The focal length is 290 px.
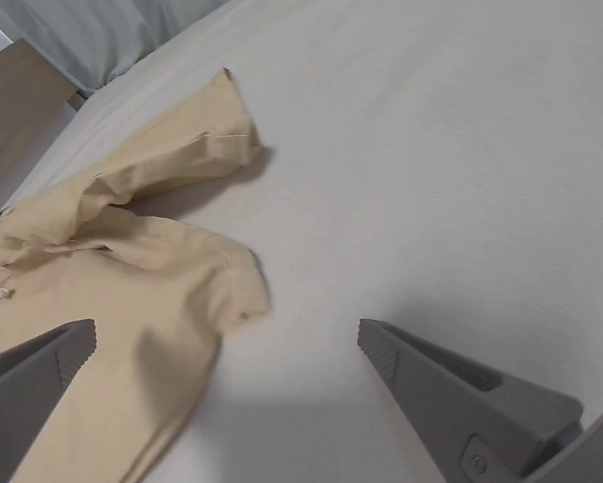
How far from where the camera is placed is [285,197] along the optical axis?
0.505ft

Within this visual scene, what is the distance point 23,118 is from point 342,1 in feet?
4.11

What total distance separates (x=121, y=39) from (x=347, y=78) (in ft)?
3.99

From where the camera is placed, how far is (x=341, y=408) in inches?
3.78

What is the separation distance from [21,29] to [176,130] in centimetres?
135.5

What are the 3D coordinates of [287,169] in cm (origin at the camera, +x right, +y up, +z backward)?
(-0.7, 4.2, -16.5)

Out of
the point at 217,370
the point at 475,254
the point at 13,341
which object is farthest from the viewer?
the point at 13,341

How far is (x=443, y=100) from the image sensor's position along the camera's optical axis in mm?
140

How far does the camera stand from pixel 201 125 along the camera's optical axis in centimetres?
24.9

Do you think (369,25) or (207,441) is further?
(369,25)

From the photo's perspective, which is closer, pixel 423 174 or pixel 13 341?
pixel 423 174

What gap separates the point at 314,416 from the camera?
0.10m

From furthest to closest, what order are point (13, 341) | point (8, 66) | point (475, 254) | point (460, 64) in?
point (8, 66) → point (13, 341) → point (460, 64) → point (475, 254)

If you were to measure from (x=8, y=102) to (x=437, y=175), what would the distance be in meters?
1.40

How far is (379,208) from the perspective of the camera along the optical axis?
0.13 m

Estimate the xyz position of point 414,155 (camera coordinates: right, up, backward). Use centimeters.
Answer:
(5.5, 3.8, -13.2)

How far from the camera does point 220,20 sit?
22.22 inches

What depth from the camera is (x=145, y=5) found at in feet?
2.44

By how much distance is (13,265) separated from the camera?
0.787 ft

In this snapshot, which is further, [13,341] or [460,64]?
[13,341]

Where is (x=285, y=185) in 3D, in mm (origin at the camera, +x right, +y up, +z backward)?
(-8, 31, -159)

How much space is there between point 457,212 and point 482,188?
1.5 cm
